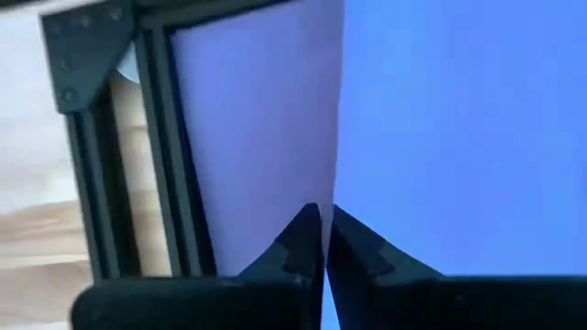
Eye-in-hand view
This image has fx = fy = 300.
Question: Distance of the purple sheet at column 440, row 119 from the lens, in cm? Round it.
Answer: 17 centimetres.

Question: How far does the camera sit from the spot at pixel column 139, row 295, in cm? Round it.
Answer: 3 centimetres.

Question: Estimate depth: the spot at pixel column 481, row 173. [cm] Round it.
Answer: 17 centimetres.

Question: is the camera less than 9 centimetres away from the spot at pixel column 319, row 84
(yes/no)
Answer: No.

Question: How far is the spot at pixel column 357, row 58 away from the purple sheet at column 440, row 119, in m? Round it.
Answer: 0.06 metres.

